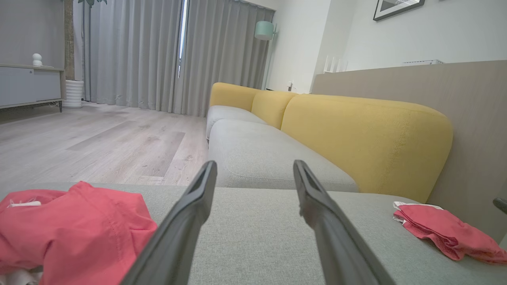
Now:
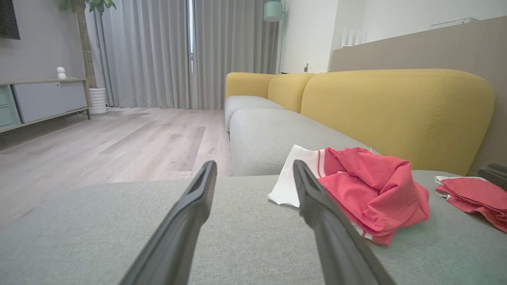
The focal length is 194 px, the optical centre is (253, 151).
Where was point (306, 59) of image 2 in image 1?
[291, 79]
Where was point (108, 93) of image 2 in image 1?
[86, 87]
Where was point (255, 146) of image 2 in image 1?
[230, 157]
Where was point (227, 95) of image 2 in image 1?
[211, 103]
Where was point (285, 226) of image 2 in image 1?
[244, 241]
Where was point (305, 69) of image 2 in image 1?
[289, 88]
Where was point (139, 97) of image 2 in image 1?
[119, 95]
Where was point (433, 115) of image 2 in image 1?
[397, 144]
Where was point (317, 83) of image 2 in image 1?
[298, 103]
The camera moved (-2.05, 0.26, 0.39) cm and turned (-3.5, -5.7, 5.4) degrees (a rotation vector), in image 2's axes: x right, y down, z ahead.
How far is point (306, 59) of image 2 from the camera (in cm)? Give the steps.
Same point in image 1: (291, 79)
Lens distortion: small
Corrected for the turn = (291, 79) rotated by (3.5, 5.7, -5.4) degrees = (305, 59)
Disparity in x = 305 - 306 = -1 px, too small to triangulate
Depth by eye ≈ 223.3 cm
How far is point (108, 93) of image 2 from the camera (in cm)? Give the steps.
Same point in image 1: (86, 87)
Lens distortion: too large to triangulate
Depth by eye ≈ 313.4 cm
